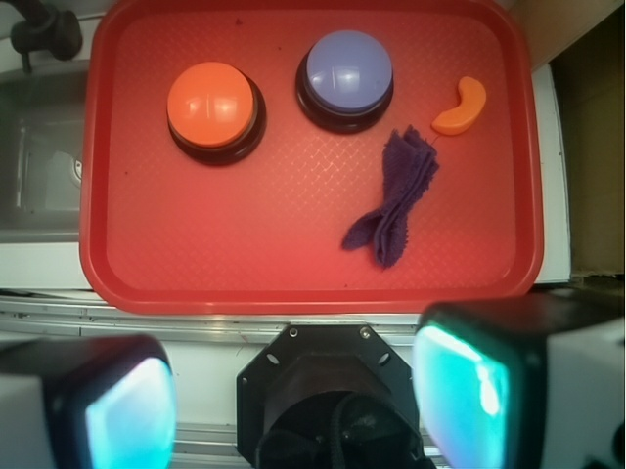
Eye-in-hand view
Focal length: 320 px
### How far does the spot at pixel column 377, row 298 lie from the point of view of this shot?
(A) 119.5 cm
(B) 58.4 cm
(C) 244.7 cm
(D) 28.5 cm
(D) 28.5 cm

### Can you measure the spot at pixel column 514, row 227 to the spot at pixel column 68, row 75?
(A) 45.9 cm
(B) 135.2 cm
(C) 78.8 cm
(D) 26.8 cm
(A) 45.9 cm

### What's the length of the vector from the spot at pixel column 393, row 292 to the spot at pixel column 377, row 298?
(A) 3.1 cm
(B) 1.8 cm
(B) 1.8 cm

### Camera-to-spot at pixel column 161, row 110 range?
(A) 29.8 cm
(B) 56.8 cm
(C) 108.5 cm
(A) 29.8 cm

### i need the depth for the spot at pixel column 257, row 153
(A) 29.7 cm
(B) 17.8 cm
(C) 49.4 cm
(A) 29.7 cm

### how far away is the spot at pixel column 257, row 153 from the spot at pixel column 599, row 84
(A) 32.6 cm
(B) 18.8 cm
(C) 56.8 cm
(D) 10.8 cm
(A) 32.6 cm

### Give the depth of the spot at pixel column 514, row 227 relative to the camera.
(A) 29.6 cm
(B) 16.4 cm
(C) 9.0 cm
(A) 29.6 cm

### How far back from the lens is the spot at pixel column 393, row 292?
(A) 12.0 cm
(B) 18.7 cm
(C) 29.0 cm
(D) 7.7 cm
(C) 29.0 cm

